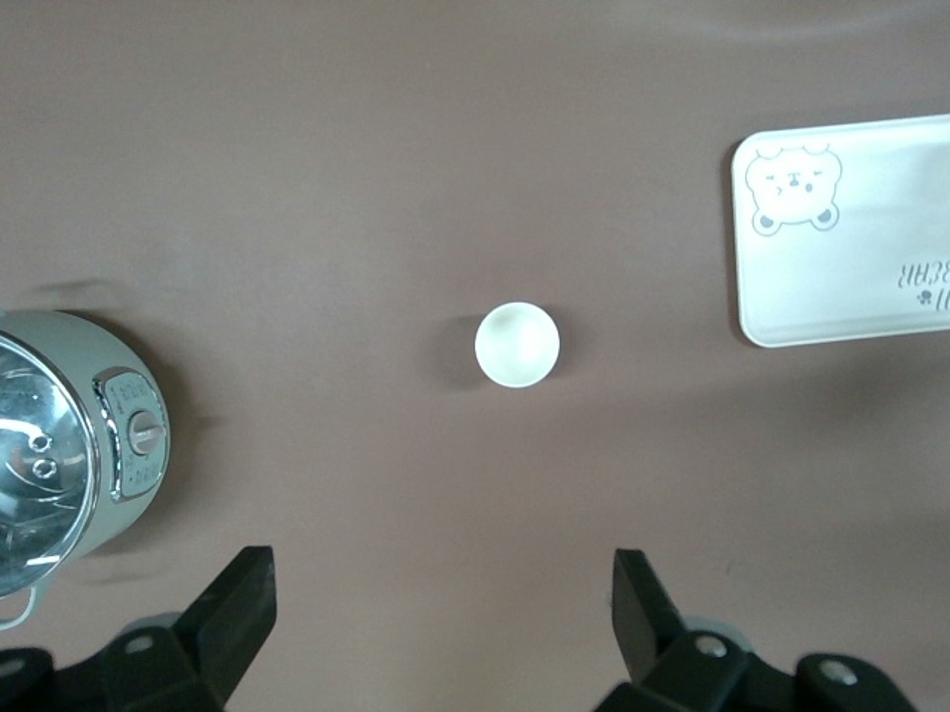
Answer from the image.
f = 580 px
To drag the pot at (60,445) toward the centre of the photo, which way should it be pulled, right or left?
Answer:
right
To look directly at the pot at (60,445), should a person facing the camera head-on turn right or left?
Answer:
right
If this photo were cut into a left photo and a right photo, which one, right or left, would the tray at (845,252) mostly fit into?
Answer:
right
